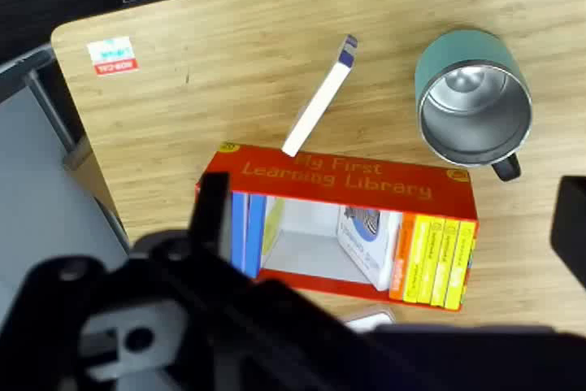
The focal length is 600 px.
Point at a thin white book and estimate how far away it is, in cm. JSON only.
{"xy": [327, 91], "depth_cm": 52.0}
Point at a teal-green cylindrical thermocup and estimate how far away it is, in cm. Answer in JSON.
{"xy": [470, 84], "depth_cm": 57.5}
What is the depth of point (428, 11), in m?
0.565
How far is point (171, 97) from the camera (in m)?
0.658
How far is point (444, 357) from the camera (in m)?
0.089
